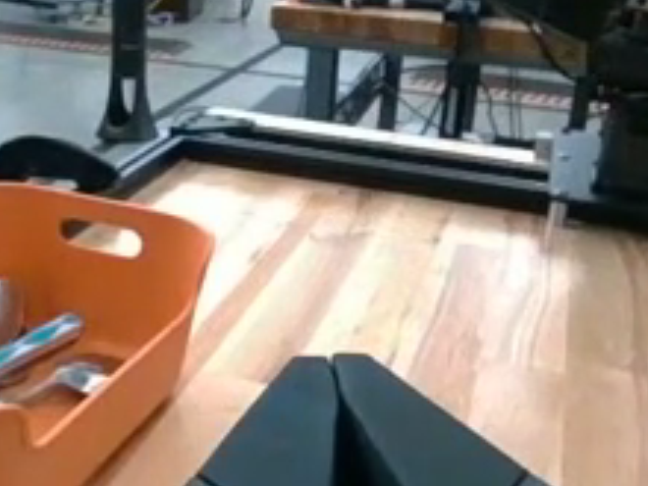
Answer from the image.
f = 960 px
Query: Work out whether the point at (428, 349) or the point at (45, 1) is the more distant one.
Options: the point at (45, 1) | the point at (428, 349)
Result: the point at (45, 1)
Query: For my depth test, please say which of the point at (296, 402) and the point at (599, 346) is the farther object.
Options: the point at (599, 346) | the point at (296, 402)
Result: the point at (599, 346)
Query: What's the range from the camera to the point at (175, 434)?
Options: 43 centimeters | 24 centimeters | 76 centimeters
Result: 43 centimeters
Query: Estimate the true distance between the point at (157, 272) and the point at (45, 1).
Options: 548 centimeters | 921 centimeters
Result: 548 centimeters
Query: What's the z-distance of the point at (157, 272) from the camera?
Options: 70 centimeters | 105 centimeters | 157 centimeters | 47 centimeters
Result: 47 centimeters
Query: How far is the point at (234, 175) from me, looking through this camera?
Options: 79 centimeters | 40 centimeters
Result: 79 centimeters
